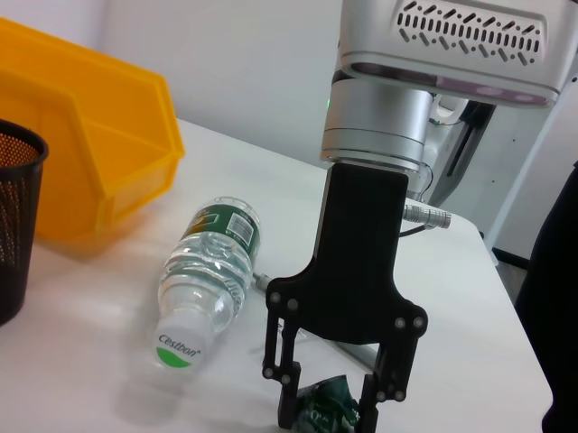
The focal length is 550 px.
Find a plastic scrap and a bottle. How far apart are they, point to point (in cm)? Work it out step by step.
Plastic scrap: at (330, 409), depth: about 31.1 cm
Bottle: at (206, 275), depth: about 34.8 cm
Difference in the image plane: about 10.3 cm
Depth difference = 34.8 - 31.1 = 3.7 cm
Total distance = sqrt(difference in the image plane^2 + depth difference^2) = sqrt(10.3^2 + 3.7^2) = 10.9 cm
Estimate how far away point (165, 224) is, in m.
0.502
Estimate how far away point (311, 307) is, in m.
0.273
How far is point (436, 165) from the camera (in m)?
1.963
